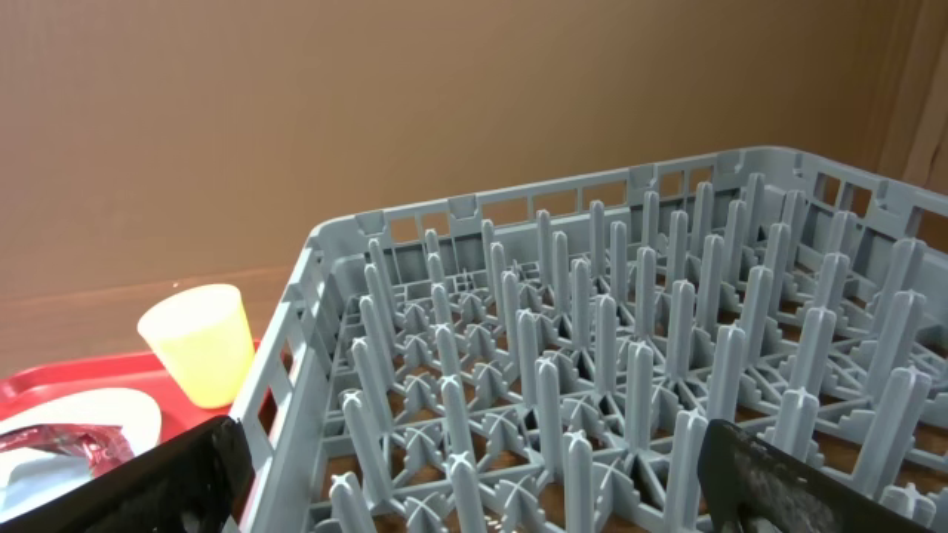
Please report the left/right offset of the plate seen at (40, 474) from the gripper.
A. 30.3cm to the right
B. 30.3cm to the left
B
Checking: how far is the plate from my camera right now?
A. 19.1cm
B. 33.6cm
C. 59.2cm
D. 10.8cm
B
